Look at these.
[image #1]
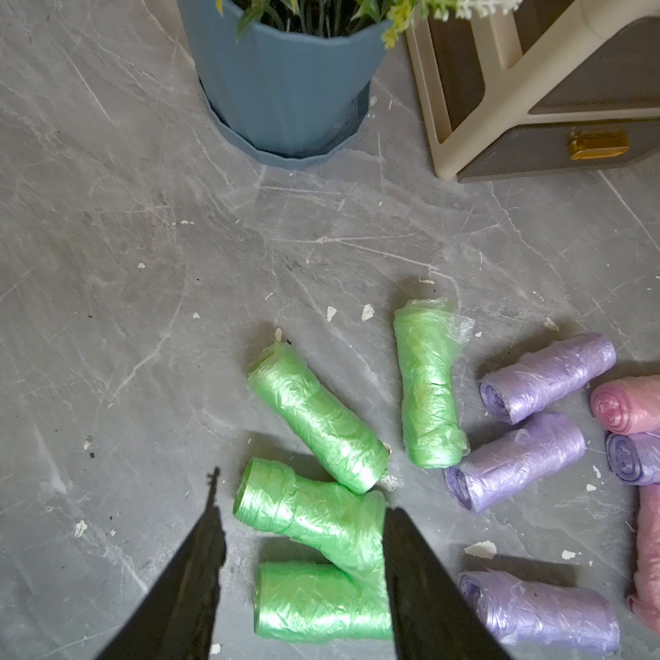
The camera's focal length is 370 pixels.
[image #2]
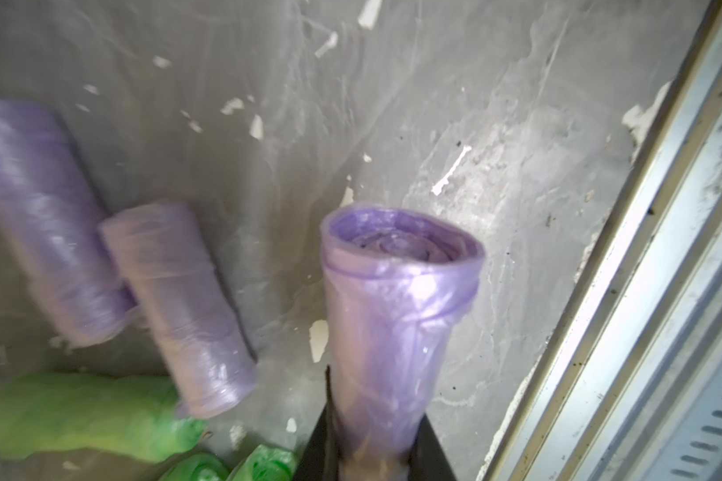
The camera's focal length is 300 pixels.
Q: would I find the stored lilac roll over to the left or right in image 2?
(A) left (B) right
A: A
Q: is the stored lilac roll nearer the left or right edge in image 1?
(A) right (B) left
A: A
